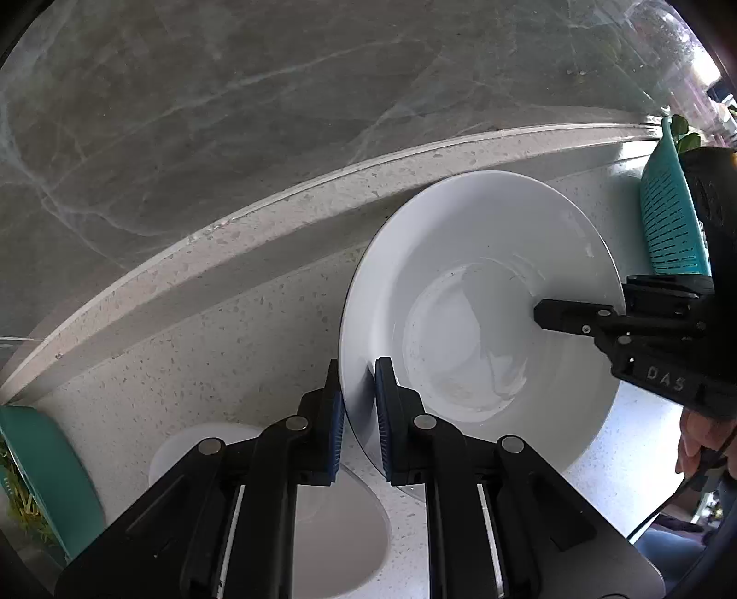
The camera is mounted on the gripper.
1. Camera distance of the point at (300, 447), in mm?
Approx. 67 mm
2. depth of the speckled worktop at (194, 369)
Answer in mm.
Approx. 155 mm
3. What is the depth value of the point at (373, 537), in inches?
Approx. 5.4 in
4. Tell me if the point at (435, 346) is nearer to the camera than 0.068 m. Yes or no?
No
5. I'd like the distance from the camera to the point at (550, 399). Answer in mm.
Approx. 143 mm
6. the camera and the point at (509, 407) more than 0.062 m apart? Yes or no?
Yes
